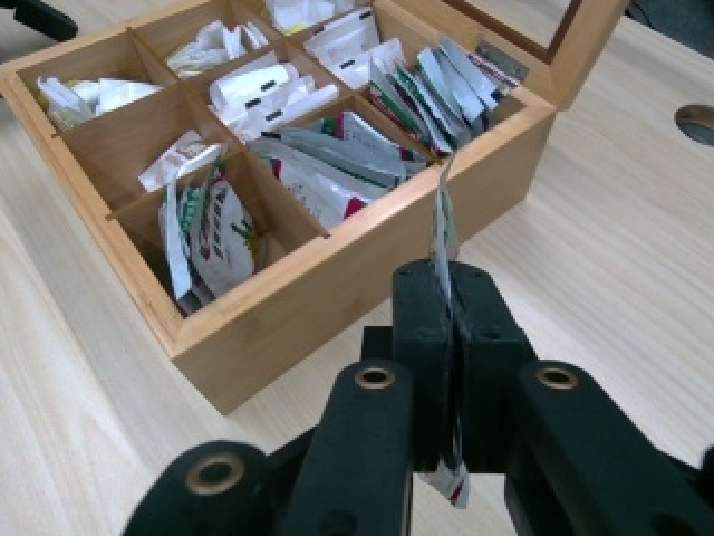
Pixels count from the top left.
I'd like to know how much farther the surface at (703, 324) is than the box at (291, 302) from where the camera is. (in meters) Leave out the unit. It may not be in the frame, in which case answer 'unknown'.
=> 0.049
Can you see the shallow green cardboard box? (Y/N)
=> N
